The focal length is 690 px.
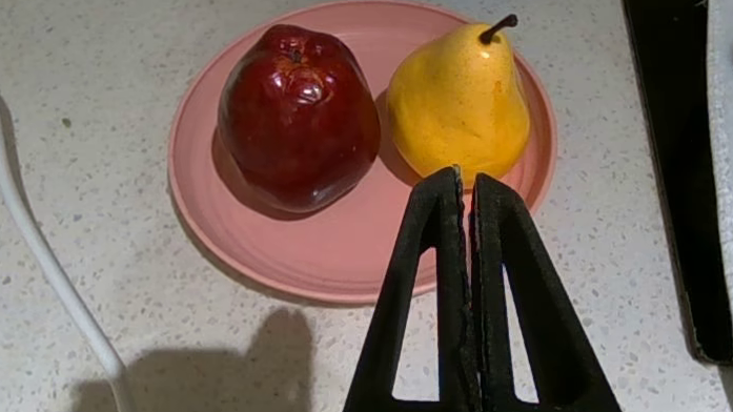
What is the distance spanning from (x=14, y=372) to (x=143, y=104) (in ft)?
0.489

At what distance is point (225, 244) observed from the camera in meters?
0.296

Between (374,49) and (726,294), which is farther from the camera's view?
(374,49)

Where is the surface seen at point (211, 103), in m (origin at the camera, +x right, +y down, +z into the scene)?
(-0.076, -0.050, 0.341)

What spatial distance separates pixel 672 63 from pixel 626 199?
9.9 cm

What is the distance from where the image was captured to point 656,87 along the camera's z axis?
0.366m

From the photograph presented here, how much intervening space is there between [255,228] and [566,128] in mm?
169

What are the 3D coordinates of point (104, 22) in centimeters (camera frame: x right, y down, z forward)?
(-15.0, -10.5, 39.8)

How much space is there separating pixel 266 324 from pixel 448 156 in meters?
0.106

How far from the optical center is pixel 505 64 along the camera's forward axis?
275mm

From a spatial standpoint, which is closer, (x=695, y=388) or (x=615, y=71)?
(x=695, y=388)

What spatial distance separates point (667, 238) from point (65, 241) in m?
0.279

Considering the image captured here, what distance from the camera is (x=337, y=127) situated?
10.66 inches

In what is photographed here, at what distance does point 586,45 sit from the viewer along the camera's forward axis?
38.9cm

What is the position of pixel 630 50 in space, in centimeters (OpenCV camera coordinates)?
(15.2, -8.9, 38.6)

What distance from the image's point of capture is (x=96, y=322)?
29.0cm

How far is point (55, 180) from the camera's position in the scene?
333mm

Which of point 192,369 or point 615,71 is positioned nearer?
point 192,369

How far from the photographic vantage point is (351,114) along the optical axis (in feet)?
0.899

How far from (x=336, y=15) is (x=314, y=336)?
0.191 m

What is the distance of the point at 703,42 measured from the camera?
38.3 cm
